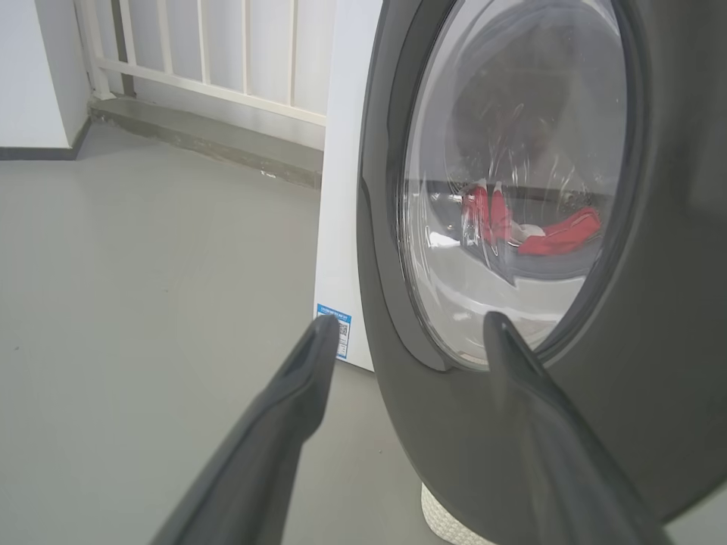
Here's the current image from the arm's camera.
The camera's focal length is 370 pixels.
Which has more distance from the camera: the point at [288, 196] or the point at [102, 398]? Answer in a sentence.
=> It's the point at [288, 196].
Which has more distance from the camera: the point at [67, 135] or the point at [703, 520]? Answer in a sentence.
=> It's the point at [67, 135].
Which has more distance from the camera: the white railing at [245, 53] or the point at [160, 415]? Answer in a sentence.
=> It's the white railing at [245, 53].
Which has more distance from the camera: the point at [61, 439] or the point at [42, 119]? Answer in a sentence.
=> It's the point at [42, 119].
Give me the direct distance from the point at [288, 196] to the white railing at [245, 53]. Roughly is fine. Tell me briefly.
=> roughly 20 inches
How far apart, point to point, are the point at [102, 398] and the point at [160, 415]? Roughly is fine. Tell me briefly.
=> Just about 4 inches.
